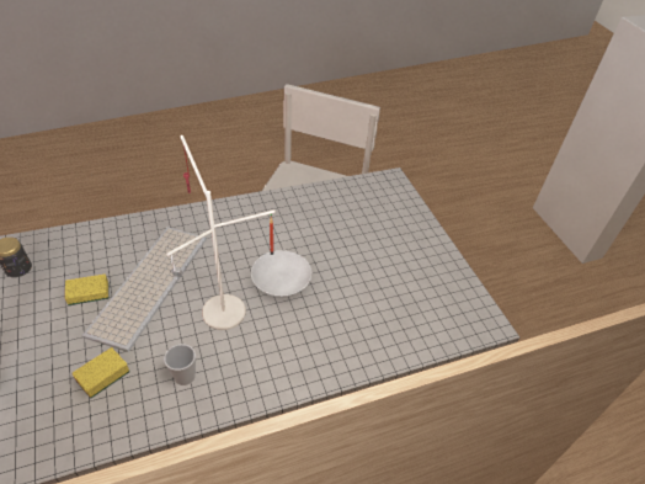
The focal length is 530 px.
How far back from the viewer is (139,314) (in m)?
1.42

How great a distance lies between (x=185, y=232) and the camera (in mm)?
1647

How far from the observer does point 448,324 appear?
146.8 cm

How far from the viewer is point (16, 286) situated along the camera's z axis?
4.857 ft

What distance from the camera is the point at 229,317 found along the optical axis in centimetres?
142.8

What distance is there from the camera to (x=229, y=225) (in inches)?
66.85

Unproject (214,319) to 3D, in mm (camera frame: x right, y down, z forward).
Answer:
(-289, 210, 1420)

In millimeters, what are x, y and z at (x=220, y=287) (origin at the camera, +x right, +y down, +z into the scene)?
(-262, 120, 1369)

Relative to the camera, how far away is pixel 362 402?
70.3cm

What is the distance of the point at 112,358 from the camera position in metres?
1.29

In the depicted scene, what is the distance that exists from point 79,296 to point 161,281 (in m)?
0.21

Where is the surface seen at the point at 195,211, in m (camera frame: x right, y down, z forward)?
(-0.413, -0.097, 1.737)

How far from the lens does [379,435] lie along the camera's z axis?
804 mm
